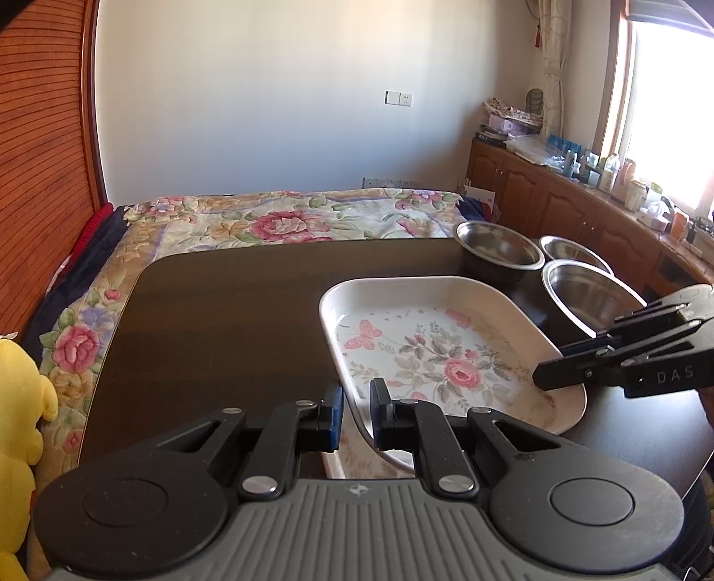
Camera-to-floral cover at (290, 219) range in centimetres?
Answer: ~112.3 centimeters
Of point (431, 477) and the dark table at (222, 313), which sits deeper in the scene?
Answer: the dark table at (222, 313)
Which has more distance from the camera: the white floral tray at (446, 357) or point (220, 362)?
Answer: point (220, 362)
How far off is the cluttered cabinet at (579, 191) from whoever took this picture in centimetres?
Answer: ~126.8 centimeters
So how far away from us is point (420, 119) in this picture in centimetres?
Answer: ~187.8 centimeters
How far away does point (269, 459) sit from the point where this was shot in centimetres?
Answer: ~6.8 centimeters
